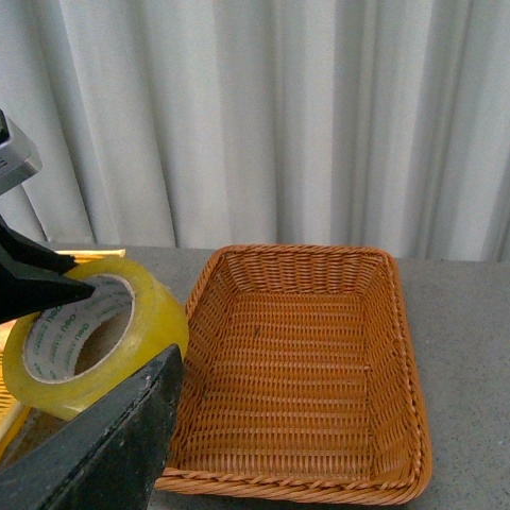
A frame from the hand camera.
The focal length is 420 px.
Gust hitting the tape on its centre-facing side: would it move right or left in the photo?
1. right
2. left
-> 2
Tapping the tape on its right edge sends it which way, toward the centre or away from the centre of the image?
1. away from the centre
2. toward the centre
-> 1
